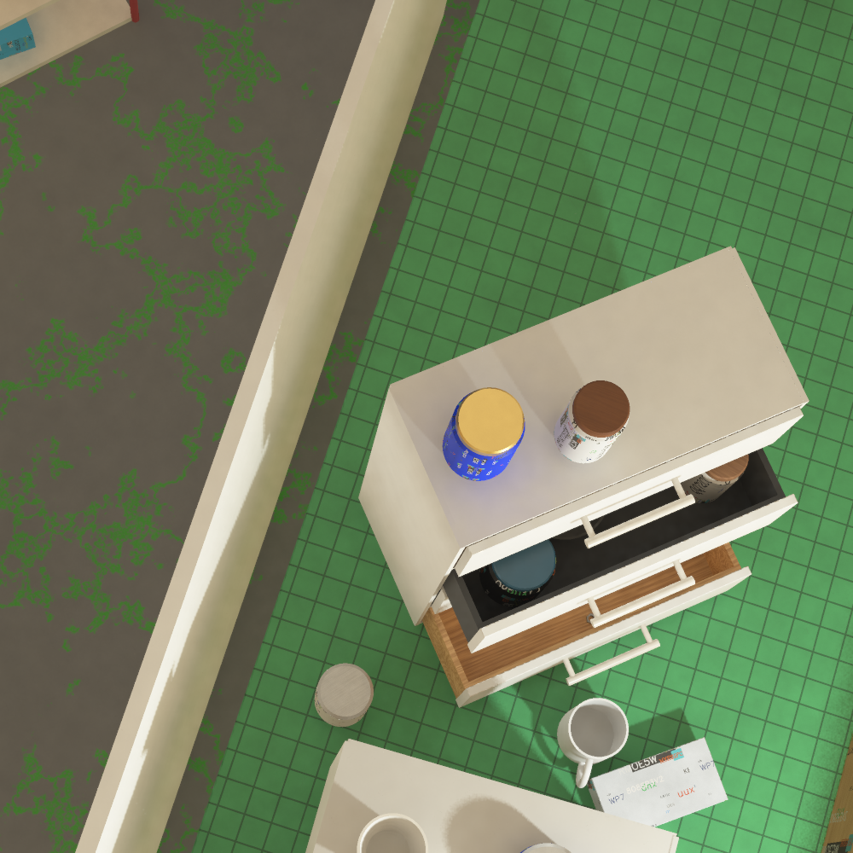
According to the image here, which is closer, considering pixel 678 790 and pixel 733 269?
pixel 733 269

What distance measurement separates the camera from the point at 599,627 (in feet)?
9.186

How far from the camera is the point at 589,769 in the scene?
2791 mm

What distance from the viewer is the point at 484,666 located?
289.0cm

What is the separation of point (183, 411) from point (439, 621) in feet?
3.351

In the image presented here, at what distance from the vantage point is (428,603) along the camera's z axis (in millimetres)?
2700

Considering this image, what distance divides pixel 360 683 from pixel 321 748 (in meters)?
0.141

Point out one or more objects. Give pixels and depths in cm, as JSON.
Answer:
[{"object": "can", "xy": [344, 694], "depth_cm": 276.5}, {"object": "mug", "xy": [592, 734], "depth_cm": 288.7}]

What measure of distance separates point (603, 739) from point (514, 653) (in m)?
0.168

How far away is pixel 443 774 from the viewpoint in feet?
8.021

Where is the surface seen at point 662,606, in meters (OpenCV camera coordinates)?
(0.310, 0.236, 2.786)

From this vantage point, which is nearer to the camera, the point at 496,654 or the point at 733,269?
the point at 733,269

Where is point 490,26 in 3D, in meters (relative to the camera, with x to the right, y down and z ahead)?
(0.094, -0.588, 3.116)

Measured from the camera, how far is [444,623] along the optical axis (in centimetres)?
289.9

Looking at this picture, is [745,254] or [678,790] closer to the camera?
[678,790]

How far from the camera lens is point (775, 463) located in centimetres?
300.1

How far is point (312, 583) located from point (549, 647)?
13.70 inches

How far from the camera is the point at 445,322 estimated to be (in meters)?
3.007
